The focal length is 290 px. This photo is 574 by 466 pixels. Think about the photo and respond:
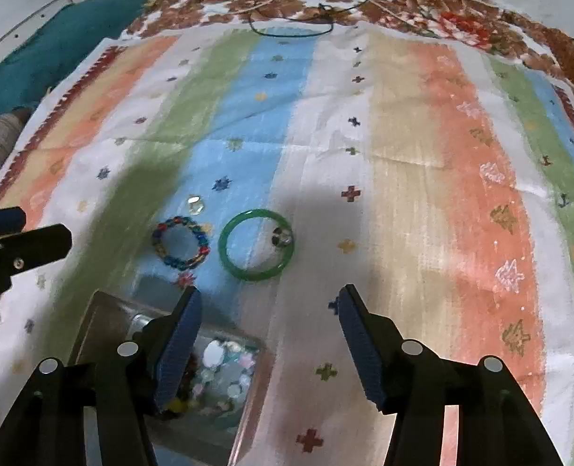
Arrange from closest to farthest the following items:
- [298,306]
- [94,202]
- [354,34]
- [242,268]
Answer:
[298,306]
[242,268]
[94,202]
[354,34]

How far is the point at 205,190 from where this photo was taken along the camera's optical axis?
312mm

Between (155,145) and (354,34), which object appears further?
(354,34)

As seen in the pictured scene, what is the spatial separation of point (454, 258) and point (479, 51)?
0.562m

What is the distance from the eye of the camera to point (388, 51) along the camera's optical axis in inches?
17.45

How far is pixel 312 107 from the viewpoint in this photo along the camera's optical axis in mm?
360

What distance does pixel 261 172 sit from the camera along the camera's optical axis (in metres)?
0.316

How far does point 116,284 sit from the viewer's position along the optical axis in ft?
0.839

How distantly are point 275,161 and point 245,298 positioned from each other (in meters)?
0.159

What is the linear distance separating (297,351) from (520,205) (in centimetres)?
31.1

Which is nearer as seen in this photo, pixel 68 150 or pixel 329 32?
pixel 68 150

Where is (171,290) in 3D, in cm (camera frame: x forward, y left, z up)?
(25.6, 10.8, -5.6)

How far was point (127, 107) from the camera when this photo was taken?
1.371 feet

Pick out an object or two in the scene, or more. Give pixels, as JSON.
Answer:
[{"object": "green bangle", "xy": [256, 245]}]

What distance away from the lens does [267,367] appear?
0.217 m

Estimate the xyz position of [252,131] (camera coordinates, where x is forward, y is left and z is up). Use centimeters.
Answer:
(35.0, 4.3, 12.8)

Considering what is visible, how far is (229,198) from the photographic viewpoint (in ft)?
0.999

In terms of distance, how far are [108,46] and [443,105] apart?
0.860 m
